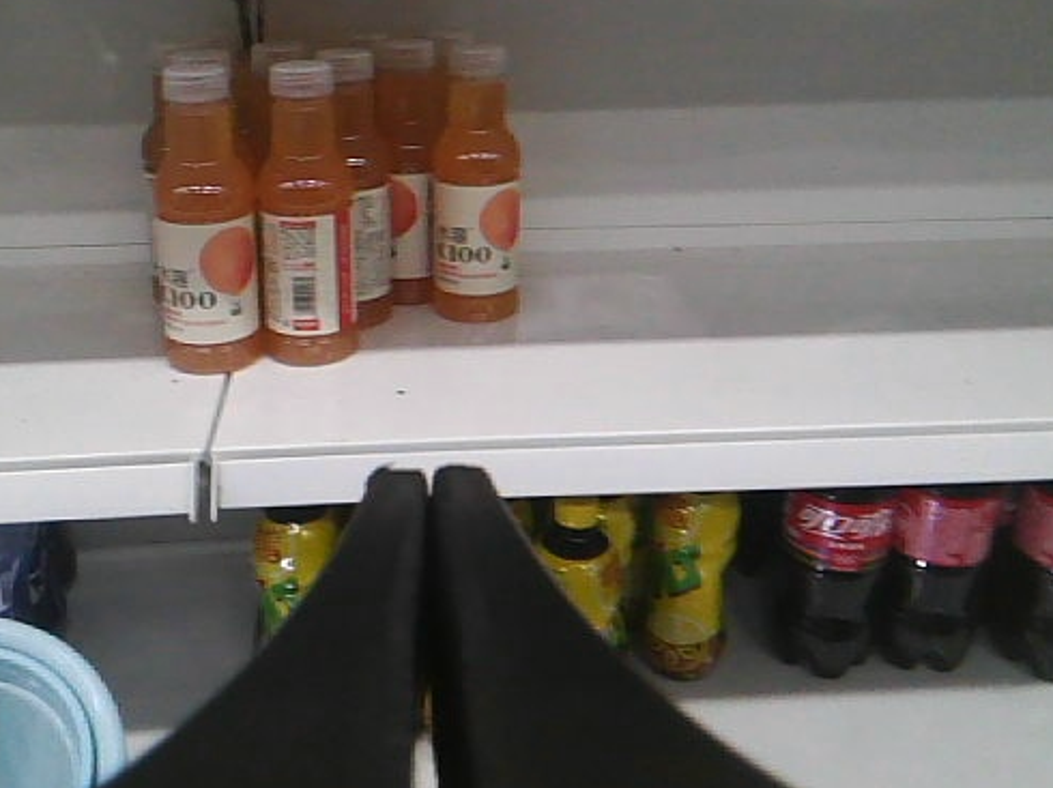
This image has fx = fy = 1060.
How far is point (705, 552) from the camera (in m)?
0.802
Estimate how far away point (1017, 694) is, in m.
0.831
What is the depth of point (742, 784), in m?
0.063
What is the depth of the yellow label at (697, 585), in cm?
81.4
